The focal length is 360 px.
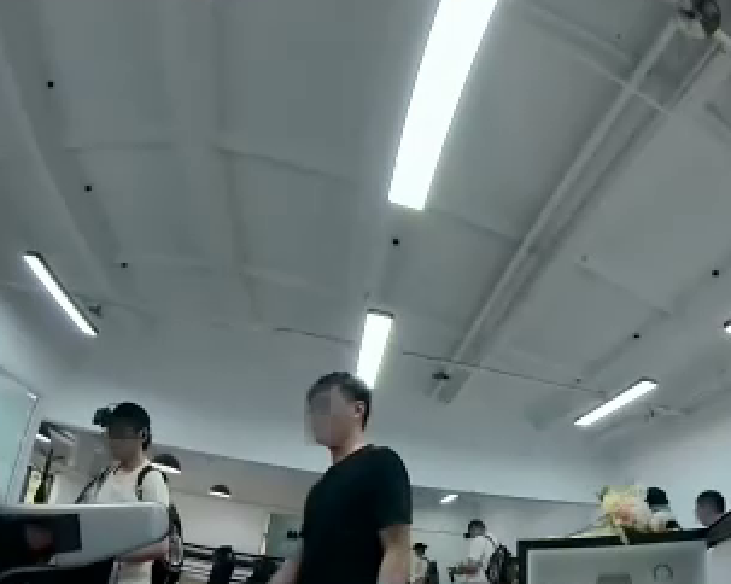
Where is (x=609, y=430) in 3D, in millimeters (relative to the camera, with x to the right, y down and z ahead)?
(3581, 1936, 4306)

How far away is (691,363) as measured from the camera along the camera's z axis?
304.8cm

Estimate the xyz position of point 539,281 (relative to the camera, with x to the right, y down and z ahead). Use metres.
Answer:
(1.404, -0.146, 2.834)

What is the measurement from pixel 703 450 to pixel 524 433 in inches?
100.50

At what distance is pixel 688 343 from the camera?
2884 mm

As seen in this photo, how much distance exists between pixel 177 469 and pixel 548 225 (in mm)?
6046

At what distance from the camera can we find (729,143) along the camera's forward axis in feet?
5.463

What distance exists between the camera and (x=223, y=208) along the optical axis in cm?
347.9

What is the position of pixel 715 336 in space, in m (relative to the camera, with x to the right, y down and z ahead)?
(3.572, 0.217, 2.687)

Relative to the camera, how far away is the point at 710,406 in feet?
9.266

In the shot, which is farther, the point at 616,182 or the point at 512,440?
the point at 512,440

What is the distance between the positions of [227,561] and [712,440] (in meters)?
5.378

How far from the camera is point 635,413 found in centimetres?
381.5

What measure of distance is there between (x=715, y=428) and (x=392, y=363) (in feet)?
13.317

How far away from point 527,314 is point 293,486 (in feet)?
15.416

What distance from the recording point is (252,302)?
14.396 ft

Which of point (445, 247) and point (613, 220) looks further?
point (445, 247)

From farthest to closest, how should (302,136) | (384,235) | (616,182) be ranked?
1. (384,235)
2. (302,136)
3. (616,182)

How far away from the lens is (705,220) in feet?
6.786

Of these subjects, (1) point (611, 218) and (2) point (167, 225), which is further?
(2) point (167, 225)

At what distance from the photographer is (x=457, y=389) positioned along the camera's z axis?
4535 millimetres

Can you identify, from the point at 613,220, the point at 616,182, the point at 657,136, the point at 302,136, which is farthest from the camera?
the point at 302,136

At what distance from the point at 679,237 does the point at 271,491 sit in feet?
21.338
